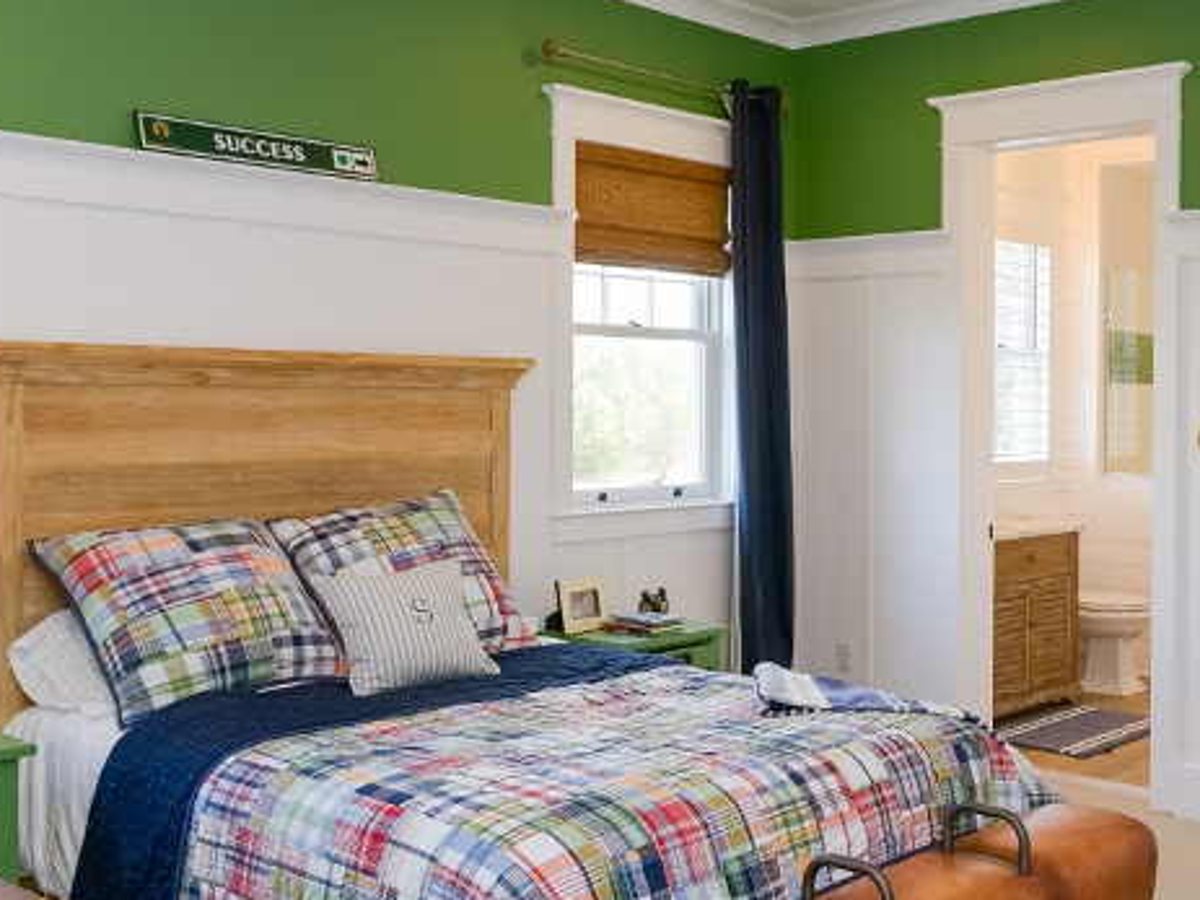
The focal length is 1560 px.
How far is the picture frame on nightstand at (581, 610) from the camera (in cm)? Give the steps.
Edges: (581, 578), (581, 633)
True size ≈ 17.1 cm
Size in pixels = 633 − 578 = 55 px
Depth = focal length × true size ÷ size in pixels = 1560 × 17.1 ÷ 55 = 485.0 cm
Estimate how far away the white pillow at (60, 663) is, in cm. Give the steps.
Edges: (51, 613), (97, 718)
True size ≈ 26.0 cm
Size in pixels = √((97 − 51)² + (718 − 613)²) = 115 px
Depth = focal length × true size ÷ size in pixels = 1560 × 26.0 ÷ 115 = 352.7 cm
